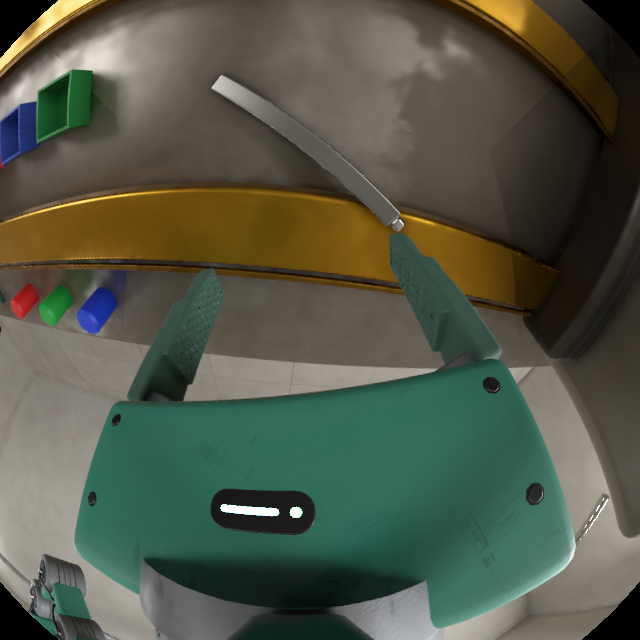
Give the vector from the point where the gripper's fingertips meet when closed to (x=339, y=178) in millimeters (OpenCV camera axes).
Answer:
(25, -68, 15)

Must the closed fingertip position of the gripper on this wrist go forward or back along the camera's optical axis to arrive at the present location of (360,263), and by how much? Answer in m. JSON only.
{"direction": "forward", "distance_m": 0.069}

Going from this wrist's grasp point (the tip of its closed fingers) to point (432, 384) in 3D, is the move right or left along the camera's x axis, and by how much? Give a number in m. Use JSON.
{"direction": "right", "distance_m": 0.034}

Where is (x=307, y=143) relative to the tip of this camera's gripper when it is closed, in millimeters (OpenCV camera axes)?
(2, -91, 1)

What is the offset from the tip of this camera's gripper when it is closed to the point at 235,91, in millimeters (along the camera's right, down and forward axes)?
(-50, -135, -23)

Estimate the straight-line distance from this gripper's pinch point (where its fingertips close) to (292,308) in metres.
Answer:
0.14

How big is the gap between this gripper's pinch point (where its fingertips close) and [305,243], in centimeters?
6.2

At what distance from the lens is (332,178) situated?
185mm

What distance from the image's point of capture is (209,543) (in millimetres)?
28

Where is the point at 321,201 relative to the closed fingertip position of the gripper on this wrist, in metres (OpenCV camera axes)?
(0.012, -0.057, 0.031)

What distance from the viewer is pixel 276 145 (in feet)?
0.54

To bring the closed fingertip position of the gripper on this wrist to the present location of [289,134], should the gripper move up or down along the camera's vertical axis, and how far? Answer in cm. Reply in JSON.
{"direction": "up", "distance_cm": 9.8}

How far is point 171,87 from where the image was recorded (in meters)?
0.11

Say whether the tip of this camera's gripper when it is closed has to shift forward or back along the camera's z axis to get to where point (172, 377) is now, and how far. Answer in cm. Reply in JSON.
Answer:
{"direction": "back", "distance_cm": 5.0}

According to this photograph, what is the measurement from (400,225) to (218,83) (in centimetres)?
18.2

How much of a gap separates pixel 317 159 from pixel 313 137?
1.7 centimetres

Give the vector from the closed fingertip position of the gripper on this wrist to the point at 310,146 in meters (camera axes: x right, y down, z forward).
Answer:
(0.005, -0.089, 0.003)

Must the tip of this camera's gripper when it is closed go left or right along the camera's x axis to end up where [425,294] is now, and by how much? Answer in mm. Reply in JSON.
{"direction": "right", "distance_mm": 53}

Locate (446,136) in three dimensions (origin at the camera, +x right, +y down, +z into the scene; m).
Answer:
(0.110, -0.159, 0.155)
